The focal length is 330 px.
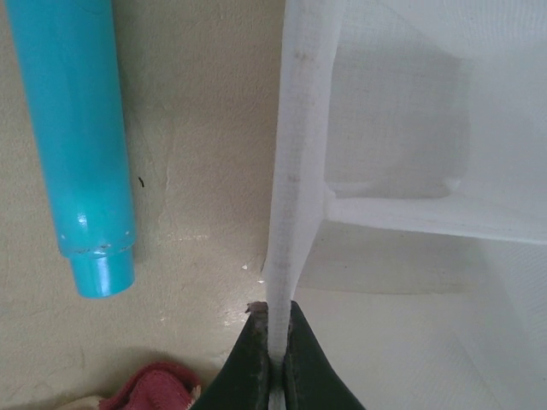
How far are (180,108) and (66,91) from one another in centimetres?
4.7

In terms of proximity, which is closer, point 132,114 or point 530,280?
point 132,114

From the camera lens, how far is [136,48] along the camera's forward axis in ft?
0.47

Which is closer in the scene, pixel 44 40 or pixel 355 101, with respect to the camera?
pixel 44 40

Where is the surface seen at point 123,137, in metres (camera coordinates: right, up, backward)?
(-0.061, 0.027, -0.139)

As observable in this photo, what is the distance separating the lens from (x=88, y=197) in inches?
5.13

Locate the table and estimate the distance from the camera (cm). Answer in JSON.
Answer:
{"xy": [205, 170], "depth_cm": 16.0}

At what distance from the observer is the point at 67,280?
170mm

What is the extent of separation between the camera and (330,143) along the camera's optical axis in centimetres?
15.8

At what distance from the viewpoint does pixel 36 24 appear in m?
0.11

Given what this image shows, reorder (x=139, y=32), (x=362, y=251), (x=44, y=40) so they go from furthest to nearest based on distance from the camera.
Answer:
(x=362, y=251) > (x=139, y=32) > (x=44, y=40)

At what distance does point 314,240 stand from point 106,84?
0.376 feet

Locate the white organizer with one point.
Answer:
(295, 170)

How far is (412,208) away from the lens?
168 mm

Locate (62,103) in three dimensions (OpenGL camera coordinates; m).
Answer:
(-0.075, 0.036, -0.119)

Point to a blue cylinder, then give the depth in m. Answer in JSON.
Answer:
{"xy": [79, 146], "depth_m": 0.125}

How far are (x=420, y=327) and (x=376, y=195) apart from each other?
81mm

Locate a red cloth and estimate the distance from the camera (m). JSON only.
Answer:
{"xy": [154, 384], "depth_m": 0.172}

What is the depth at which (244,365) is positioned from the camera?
6.1 centimetres

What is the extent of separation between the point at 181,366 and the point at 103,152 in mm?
126

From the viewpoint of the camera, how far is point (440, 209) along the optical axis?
169 millimetres
